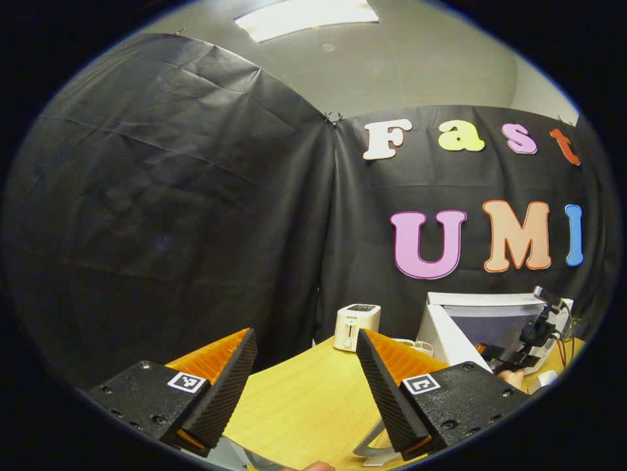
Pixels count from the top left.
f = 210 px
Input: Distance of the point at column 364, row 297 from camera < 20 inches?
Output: No
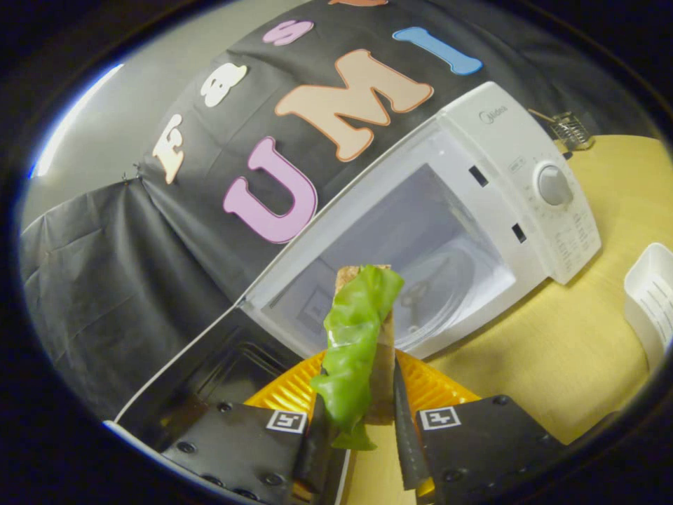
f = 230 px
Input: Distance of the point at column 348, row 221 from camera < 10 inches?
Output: Yes
